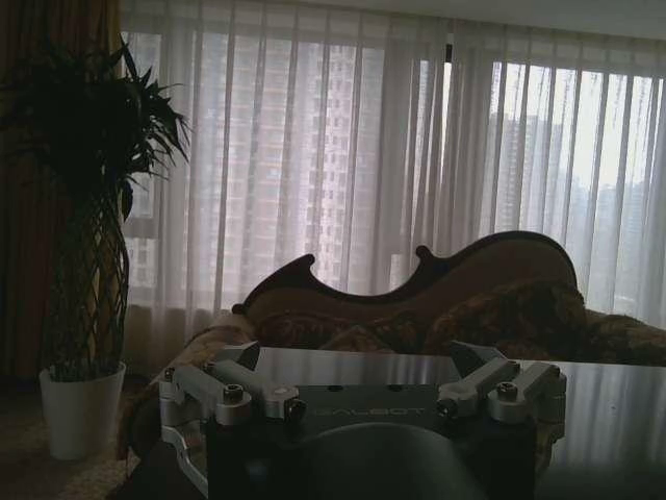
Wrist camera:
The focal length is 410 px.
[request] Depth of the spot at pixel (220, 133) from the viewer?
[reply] ~96.6 in
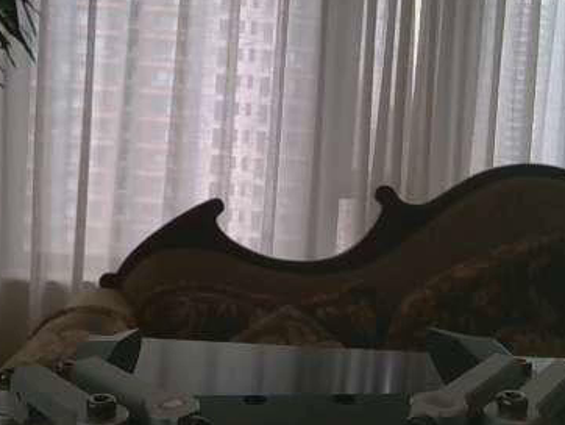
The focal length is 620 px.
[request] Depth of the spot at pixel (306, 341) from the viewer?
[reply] ~62.7 in
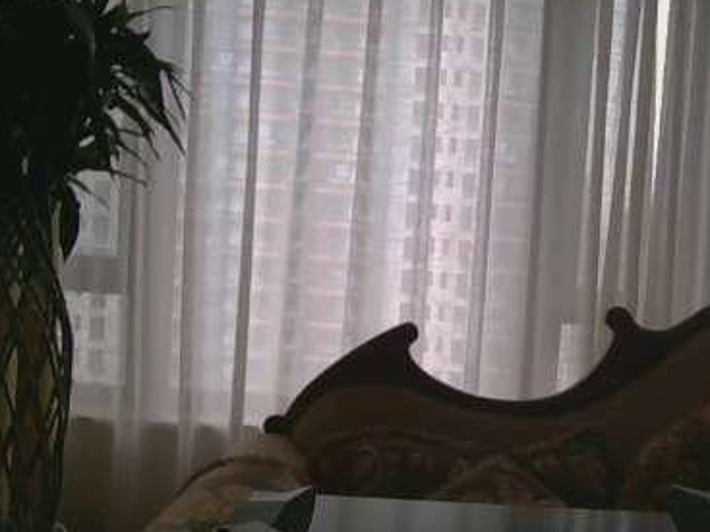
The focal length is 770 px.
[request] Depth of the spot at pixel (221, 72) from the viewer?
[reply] ~101.4 in
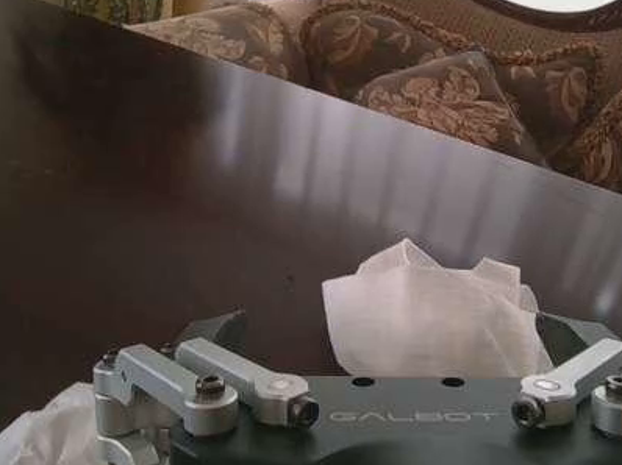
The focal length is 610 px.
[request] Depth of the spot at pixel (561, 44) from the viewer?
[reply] ~54.1 in
